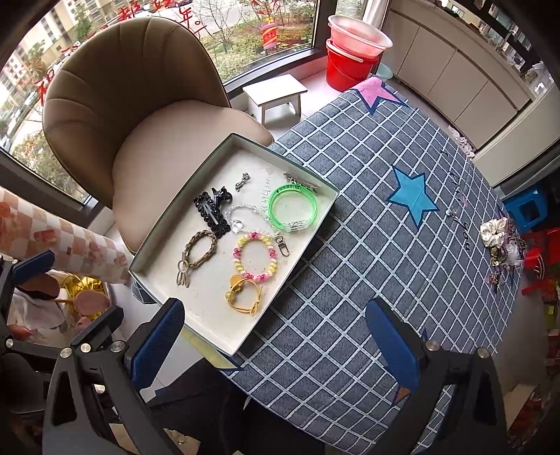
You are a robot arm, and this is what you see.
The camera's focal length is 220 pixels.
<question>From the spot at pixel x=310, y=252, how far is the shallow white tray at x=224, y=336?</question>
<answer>~18.4 cm</answer>
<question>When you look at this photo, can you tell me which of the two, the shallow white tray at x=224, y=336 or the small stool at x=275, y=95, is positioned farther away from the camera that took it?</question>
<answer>The small stool</answer>
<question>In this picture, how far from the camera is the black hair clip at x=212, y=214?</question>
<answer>~33.0 cm</answer>
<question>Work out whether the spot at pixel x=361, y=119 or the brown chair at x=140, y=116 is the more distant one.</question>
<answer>The brown chair at x=140, y=116</answer>
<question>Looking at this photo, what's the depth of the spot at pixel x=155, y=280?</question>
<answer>~31.4 cm</answer>
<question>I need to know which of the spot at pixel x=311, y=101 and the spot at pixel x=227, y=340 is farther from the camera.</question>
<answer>The spot at pixel x=311, y=101</answer>
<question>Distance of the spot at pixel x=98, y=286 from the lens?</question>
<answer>~80.4 cm</answer>
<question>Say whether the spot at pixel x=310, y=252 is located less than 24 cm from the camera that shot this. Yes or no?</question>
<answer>No</answer>
